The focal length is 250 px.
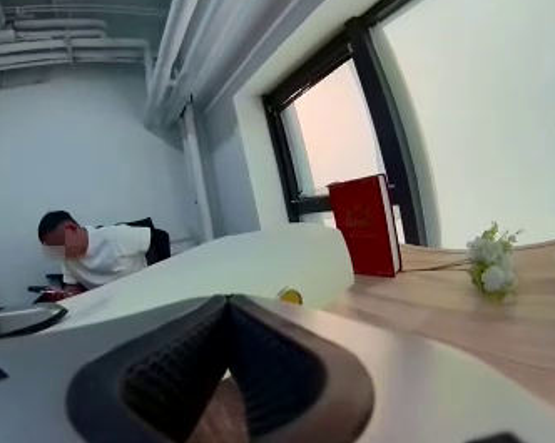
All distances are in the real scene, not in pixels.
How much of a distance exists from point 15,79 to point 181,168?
6.801 ft

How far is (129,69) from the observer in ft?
6.795

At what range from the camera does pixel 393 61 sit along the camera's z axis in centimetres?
102.5

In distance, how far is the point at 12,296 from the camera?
157.1 centimetres

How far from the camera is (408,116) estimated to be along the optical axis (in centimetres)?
107.0

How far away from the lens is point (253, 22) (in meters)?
1.160

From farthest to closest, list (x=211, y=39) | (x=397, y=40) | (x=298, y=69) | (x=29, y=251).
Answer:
(x=29, y=251) > (x=298, y=69) > (x=211, y=39) > (x=397, y=40)

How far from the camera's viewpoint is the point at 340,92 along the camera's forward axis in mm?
1331

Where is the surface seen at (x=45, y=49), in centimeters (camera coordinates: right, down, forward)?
(-210.0, -150.1, 134.1)

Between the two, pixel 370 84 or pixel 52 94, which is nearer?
pixel 370 84

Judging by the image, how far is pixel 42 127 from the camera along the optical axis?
1.651 m

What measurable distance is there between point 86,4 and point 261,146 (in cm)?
223.7

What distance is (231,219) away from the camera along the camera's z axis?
215.5cm

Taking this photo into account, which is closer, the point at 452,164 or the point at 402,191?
the point at 452,164

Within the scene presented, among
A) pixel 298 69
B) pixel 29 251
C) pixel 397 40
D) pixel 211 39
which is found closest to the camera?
pixel 397 40

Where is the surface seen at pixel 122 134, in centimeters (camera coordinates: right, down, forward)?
(-152.5, -82.1, 208.6)

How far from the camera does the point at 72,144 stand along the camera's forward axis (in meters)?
1.826

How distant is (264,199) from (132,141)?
1522 millimetres

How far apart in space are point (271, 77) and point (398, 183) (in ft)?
3.406

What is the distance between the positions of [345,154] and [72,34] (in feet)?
8.339

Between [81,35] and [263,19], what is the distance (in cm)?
182.1

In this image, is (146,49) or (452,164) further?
(146,49)

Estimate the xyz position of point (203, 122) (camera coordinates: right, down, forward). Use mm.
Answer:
(-701, -937, 2210)
